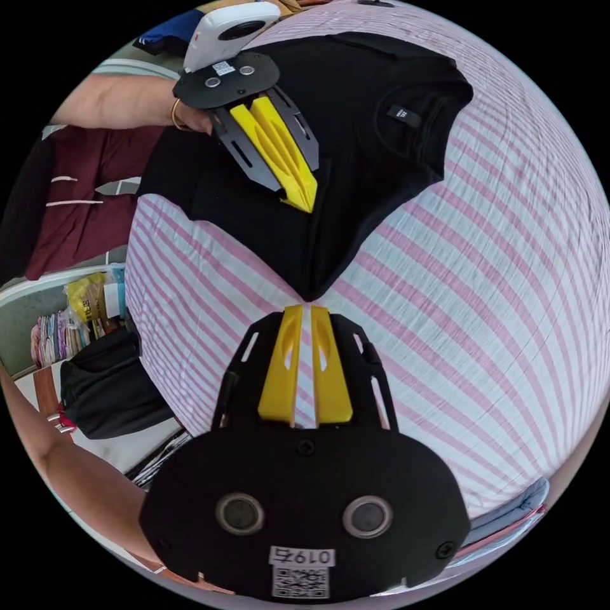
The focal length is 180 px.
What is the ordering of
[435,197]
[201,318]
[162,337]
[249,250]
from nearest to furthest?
1. [435,197]
2. [249,250]
3. [201,318]
4. [162,337]

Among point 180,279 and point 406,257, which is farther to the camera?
point 180,279

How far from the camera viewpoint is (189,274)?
0.337 m

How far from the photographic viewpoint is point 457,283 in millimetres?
175

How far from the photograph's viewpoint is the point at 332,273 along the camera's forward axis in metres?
0.216

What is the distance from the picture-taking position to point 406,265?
19.8cm

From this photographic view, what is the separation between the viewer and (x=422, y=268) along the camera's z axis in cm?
19.1

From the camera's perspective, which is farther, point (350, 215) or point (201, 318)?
point (201, 318)

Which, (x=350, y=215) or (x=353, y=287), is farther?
(x=353, y=287)

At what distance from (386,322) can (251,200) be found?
27.4cm

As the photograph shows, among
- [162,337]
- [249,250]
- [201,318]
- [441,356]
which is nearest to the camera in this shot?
[441,356]

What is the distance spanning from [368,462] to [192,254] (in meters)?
0.421

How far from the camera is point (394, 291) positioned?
8.24 inches

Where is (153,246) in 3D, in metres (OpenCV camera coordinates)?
(-0.452, -0.180, 0.385)

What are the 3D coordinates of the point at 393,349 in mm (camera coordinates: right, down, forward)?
(117, 55, 222)

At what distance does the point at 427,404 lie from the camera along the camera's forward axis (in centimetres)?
21.4

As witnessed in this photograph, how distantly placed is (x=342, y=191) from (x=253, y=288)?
19.7 centimetres

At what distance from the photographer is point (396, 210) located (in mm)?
189

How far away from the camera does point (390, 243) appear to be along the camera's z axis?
20.1 cm

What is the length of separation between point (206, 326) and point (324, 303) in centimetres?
26.3

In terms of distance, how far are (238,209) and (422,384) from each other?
0.398 m

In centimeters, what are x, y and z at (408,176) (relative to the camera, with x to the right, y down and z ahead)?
(11.2, -14.6, 14.6)

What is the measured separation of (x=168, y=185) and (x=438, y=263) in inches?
24.74
